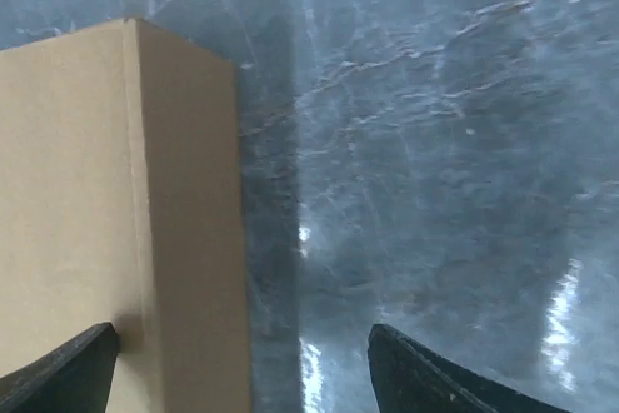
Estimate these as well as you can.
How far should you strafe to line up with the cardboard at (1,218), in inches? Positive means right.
-3.1

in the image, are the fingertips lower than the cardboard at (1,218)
yes

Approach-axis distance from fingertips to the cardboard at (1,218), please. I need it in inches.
1.4

